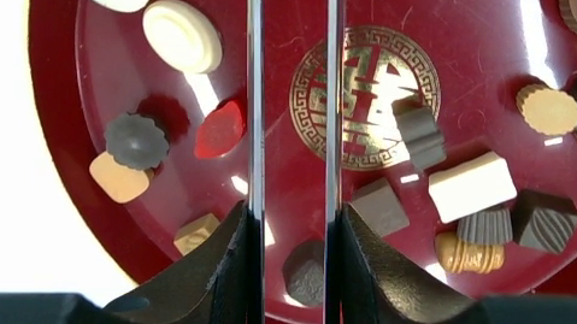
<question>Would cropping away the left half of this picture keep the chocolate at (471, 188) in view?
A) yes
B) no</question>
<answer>A</answer>
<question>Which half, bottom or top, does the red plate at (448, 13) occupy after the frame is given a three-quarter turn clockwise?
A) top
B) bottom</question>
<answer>A</answer>
